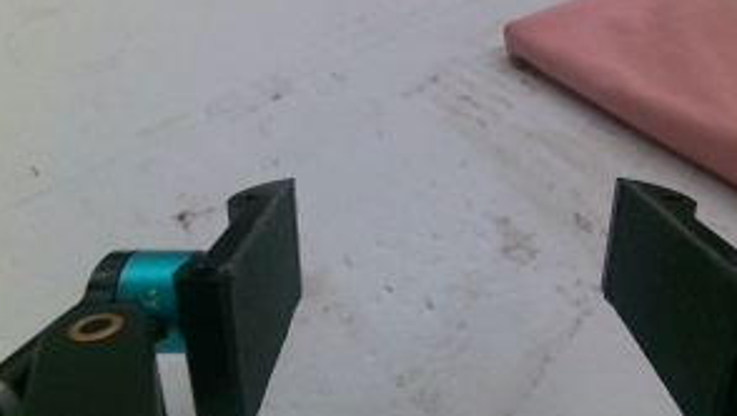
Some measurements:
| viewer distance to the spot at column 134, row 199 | 7.7 inches |
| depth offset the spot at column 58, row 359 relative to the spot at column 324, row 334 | -4.0 inches |
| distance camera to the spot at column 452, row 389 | 6.1 inches |
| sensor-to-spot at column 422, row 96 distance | 10.0 inches |
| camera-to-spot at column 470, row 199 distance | 8.2 inches |
